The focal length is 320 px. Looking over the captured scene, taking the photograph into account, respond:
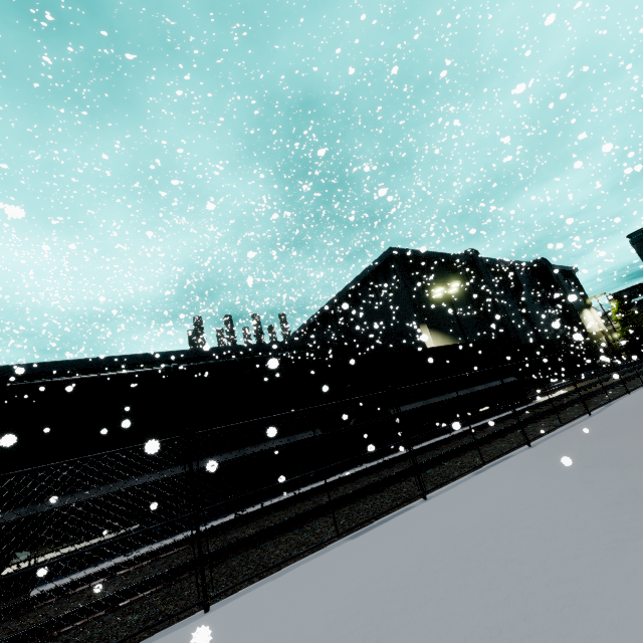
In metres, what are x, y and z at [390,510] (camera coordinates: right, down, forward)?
(1.29, 3.55, 6.03)

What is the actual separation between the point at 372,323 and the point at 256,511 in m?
27.6

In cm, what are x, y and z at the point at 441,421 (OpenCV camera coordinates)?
(836, 696, 2239)

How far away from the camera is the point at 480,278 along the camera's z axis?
1485 inches

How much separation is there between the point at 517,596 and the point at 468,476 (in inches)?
168

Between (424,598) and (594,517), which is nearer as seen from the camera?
(424,598)

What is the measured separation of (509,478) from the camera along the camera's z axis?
20.3 ft

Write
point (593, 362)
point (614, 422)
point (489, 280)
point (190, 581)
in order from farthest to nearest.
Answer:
point (593, 362), point (489, 280), point (614, 422), point (190, 581)

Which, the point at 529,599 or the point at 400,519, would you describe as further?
the point at 400,519

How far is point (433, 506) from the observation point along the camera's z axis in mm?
5758

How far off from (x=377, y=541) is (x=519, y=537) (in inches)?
77.0

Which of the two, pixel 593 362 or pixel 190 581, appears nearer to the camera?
pixel 190 581

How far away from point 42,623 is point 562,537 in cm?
665

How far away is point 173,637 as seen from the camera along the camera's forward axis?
145 inches

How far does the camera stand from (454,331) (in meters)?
31.2

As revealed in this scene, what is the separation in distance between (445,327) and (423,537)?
93.0ft

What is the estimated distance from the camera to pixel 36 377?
22391mm

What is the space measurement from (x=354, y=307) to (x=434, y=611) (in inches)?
1334

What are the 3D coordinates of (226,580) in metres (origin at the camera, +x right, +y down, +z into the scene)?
(-1.38, 3.77, 4.68)

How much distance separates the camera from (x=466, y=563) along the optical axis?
3.64m

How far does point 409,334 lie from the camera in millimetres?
29859

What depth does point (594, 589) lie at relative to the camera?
3.10 meters

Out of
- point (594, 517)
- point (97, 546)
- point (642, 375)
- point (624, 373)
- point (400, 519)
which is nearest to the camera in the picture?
point (97, 546)
